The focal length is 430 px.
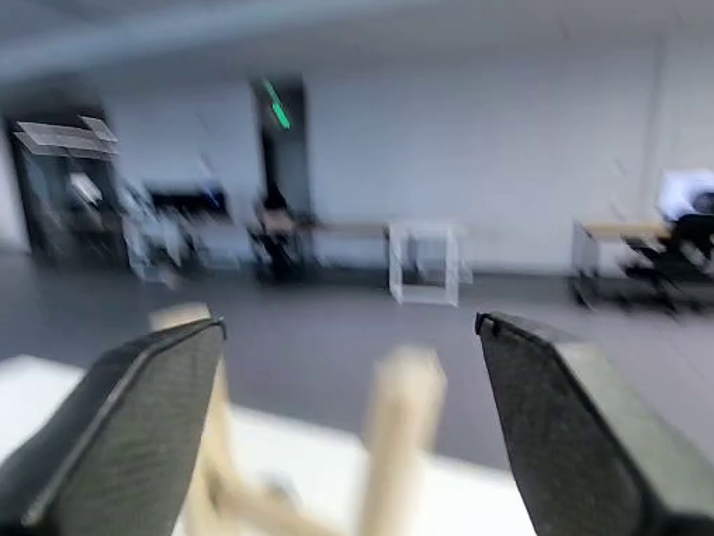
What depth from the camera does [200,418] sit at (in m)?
0.09

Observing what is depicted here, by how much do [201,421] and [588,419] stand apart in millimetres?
73

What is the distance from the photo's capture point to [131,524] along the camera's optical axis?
6.3cm

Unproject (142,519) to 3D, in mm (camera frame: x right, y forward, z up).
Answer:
(-33, 66, -39)

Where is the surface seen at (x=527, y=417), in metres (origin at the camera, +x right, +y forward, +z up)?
(0.030, 0.075, -0.027)

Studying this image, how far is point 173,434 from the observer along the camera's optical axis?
77mm

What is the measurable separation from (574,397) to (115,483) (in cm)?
6.7

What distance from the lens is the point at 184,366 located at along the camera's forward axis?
81mm

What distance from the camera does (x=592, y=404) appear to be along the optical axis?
6.0cm

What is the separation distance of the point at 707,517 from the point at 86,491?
7.5 centimetres

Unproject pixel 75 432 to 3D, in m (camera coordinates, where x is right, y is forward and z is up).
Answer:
(-0.037, 0.057, -0.022)

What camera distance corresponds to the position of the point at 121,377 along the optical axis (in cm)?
6.6

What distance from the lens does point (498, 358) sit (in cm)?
8.9

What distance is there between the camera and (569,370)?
6.5 centimetres

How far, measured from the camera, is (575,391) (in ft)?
0.20
